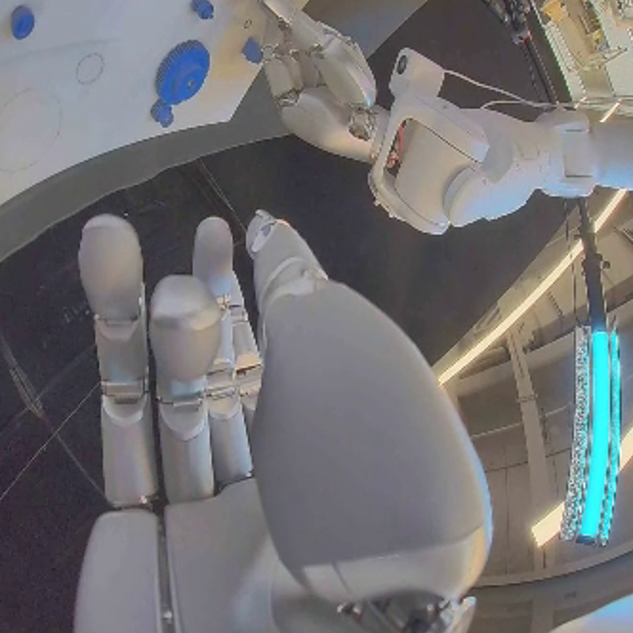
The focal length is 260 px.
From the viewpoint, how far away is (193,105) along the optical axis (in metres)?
0.263

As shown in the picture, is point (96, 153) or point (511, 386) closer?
point (96, 153)

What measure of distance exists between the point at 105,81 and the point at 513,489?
133.46 inches

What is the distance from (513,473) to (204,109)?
3339 mm

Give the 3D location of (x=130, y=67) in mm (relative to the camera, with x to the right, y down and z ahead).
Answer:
(-156, -174, 144)

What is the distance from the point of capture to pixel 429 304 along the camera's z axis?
3.677 feet

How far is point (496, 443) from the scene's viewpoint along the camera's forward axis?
7.703ft

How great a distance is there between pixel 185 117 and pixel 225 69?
0.072m

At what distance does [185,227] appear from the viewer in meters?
0.784

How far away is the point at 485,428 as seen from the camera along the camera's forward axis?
2.441 meters

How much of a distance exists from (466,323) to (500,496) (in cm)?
216.7

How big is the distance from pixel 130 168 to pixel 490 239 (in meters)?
1.310

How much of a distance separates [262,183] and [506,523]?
3193mm

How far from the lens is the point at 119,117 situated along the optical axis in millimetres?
176

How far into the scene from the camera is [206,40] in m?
0.190

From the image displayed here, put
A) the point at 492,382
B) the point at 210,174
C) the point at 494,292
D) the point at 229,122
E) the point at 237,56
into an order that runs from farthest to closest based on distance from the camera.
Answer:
the point at 492,382 → the point at 494,292 → the point at 210,174 → the point at 229,122 → the point at 237,56

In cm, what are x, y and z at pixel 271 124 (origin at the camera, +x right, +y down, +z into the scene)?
(-9.6, -34.7, 51.5)

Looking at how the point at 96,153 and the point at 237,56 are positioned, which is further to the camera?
the point at 237,56

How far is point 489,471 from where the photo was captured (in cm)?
233.4

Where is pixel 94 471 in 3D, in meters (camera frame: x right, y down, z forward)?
(-0.580, 0.331, 0.471)

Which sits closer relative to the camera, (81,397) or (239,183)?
(81,397)

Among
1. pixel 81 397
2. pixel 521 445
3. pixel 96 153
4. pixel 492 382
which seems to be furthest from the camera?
pixel 492 382

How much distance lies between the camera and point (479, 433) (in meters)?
2.444
